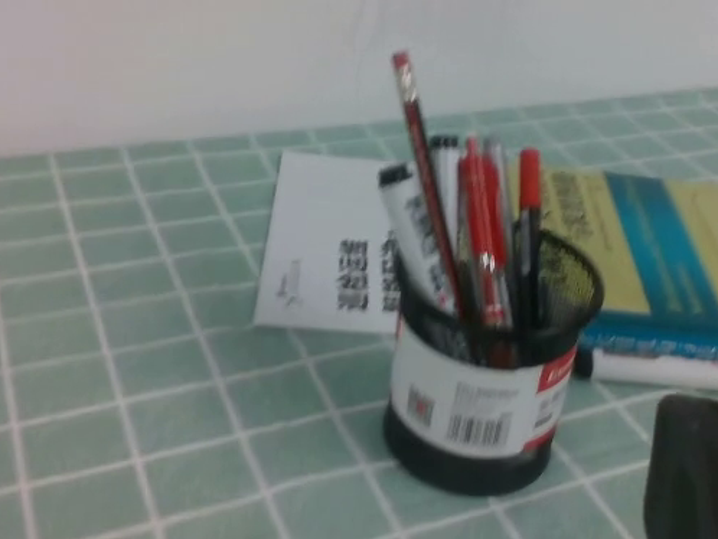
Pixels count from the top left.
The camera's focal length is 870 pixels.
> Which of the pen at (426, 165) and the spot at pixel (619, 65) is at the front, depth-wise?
The pen at (426, 165).
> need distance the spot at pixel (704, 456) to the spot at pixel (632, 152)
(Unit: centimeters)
63.7 cm.
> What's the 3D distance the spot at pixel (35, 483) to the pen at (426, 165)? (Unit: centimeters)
22.6 cm.
